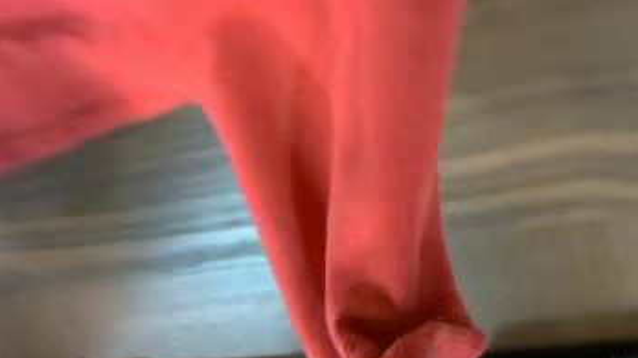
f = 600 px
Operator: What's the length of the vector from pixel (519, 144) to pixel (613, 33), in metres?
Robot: That's roughly 0.07 m.
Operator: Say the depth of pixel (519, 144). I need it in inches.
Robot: Depth: 11 in.
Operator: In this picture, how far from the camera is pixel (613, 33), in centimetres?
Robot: The depth is 25 cm.
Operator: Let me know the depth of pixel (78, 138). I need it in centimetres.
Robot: 36 cm.
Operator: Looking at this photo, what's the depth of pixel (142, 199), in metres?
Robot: Close to 0.38 m.
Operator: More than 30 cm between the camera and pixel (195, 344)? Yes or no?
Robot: yes
